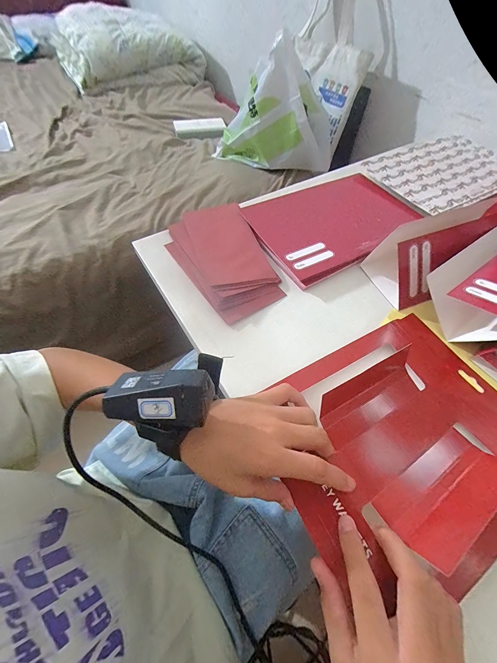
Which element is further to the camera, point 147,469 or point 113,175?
point 113,175

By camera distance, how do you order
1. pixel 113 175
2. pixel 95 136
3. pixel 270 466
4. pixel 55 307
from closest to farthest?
pixel 270 466 < pixel 55 307 < pixel 113 175 < pixel 95 136

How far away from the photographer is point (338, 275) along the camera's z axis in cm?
36.8

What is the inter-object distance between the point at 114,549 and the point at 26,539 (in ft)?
0.289

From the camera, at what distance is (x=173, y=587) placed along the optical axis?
28.6 centimetres

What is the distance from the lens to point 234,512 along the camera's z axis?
322mm

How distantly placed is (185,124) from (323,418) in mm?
1044

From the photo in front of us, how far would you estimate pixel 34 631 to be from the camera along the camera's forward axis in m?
0.158

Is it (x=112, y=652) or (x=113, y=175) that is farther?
(x=113, y=175)

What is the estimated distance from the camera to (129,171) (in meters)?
0.748

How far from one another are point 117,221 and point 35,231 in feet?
0.553

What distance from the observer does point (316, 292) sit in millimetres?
356

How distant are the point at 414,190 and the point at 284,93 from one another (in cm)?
39.3

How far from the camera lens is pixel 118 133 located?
859 mm

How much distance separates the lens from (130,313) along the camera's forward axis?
0.617 m

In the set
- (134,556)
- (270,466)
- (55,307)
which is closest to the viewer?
(270,466)

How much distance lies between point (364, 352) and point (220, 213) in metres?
0.303

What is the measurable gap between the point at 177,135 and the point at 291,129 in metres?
0.439

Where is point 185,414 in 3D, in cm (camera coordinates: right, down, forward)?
(-4.0, 5.3, 16.8)

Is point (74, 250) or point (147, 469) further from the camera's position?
point (74, 250)

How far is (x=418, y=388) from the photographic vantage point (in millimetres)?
276

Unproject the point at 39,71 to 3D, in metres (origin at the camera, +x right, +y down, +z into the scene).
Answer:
(-0.874, -1.088, 1.104)

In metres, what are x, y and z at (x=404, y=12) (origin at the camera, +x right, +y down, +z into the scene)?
(0.355, -0.725, 0.601)
